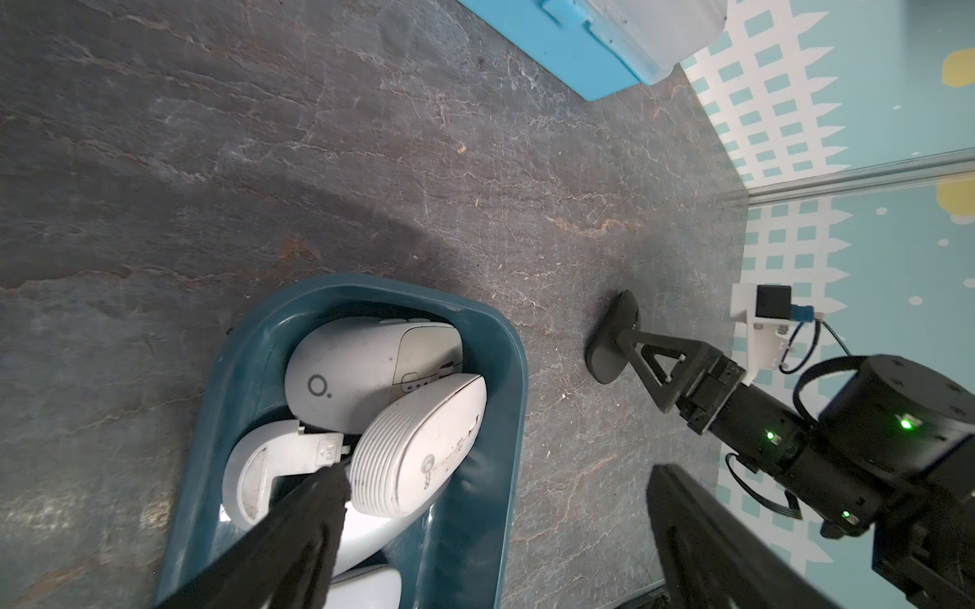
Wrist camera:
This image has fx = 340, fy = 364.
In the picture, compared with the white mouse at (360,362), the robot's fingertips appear lower.
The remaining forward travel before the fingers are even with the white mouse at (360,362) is 8.6 centimetres.
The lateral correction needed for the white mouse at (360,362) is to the left.
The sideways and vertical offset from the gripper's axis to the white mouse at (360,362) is 7.1 centimetres left and 2.5 centimetres down.
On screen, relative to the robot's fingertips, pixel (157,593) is lower.
